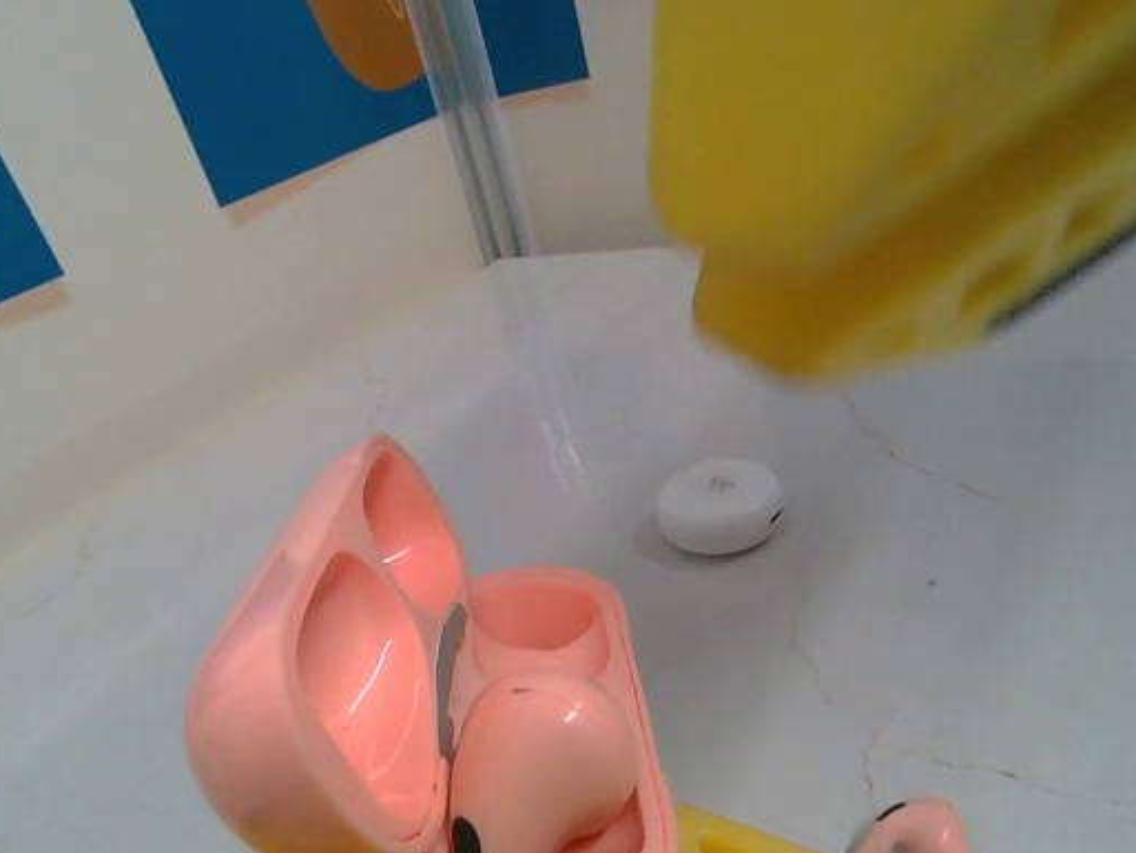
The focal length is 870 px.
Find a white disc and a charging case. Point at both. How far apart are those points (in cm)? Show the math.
White disc: at (720, 508), depth ≈ 32.8 cm
Charging case: at (311, 718), depth ≈ 6.2 cm
Offset in the image plane ≈ 8.8 cm
Depth offset = 32.8 - 6.2 = 26.6 cm
Straight-line distance = sqrt(offset in the image plane^2 + depth offset^2) = sqrt(8.8^2 + 26.6^2) = 28.0 cm
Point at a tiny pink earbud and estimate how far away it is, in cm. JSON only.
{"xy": [926, 825], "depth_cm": 20.3}
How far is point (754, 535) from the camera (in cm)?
32.7
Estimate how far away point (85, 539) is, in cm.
50.9
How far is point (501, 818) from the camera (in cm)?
7.4
